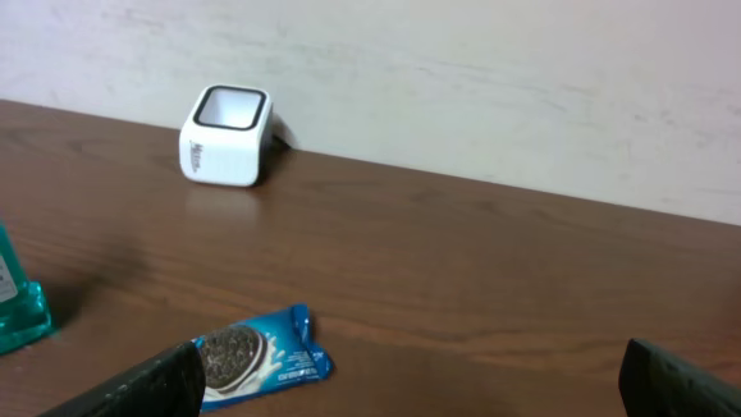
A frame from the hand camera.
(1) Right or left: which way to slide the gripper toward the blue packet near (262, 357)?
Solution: Left
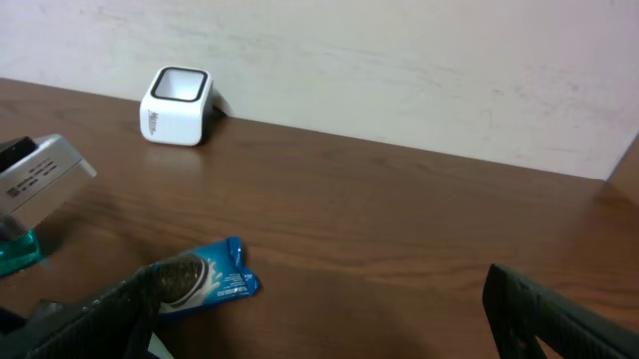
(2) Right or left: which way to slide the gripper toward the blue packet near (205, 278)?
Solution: Left
